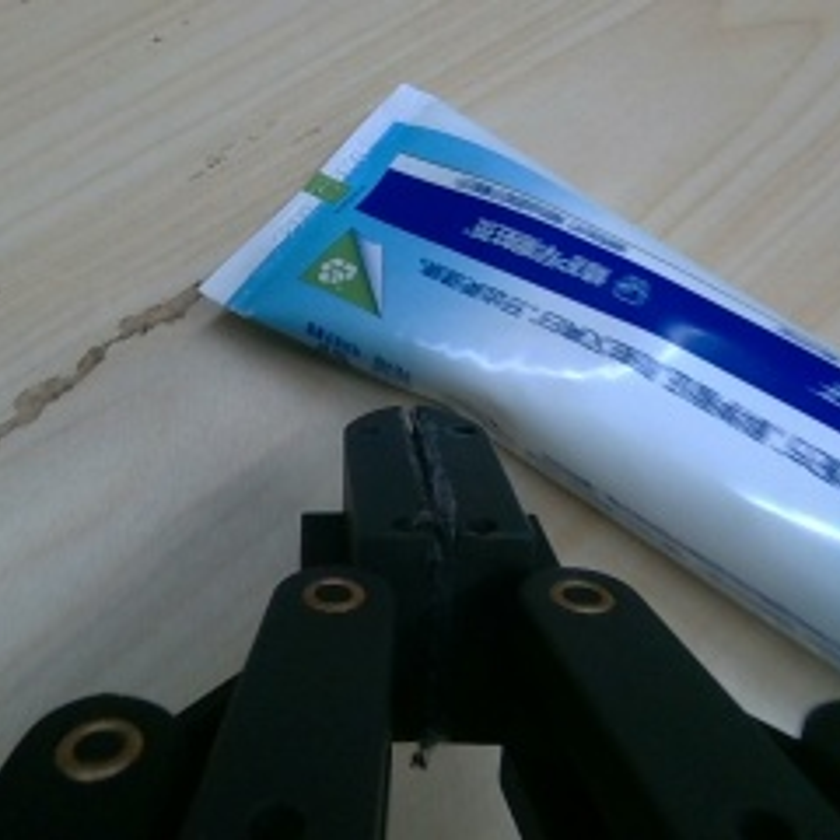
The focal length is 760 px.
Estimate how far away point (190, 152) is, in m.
0.148
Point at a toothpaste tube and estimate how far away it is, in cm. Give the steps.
Location: (652, 376)
Opposite edges: (652, 540), (785, 322)
Span in pixels = √((785 - 652)² + (540 - 322)²) = 255 px
True span ≈ 4.2 cm
Depth = focal length × true span / span in pixels = 760 × 4.2 / 255 = 12.5 cm
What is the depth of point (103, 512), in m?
0.122
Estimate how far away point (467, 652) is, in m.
0.079
